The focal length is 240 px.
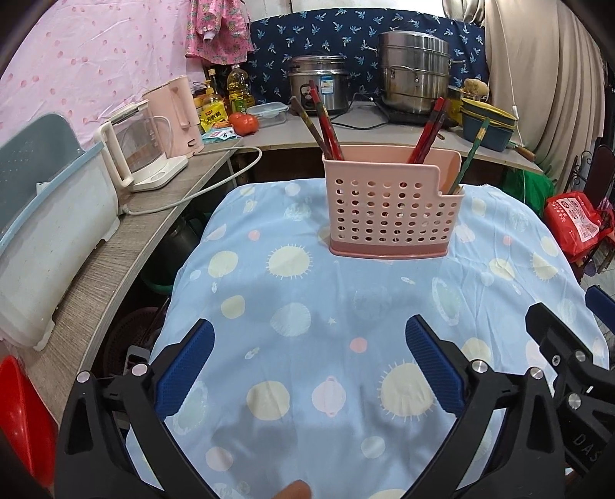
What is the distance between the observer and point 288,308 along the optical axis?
289 mm

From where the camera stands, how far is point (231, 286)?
1.053ft

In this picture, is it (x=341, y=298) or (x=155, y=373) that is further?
(x=341, y=298)

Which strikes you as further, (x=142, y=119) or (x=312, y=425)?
(x=142, y=119)

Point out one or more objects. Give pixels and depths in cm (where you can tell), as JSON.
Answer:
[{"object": "red bag", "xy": [577, 223]}, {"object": "pink perforated utensil holder", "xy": [390, 207], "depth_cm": 27.5}, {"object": "steel steamer pot", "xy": [415, 69], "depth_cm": 55.9}, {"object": "pink kettle", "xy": [181, 111], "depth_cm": 48.6}, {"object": "white bin", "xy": [46, 238]}, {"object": "glass kettle", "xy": [135, 154]}]

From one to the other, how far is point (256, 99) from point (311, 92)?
1.085 meters

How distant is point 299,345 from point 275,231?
0.669 ft

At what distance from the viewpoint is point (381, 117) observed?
31.31 inches

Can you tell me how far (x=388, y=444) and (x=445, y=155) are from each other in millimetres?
355

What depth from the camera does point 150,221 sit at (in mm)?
371

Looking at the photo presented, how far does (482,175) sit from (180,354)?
99.6cm

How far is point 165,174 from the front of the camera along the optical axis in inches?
18.11

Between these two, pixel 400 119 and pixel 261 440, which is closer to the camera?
pixel 261 440

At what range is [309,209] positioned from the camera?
0.431 metres

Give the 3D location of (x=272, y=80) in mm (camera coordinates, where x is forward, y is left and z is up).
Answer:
(986, 184, 870)

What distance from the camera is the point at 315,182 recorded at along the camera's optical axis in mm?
445

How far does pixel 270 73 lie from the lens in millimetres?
953

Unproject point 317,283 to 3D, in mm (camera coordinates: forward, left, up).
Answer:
(313, -12, -46)
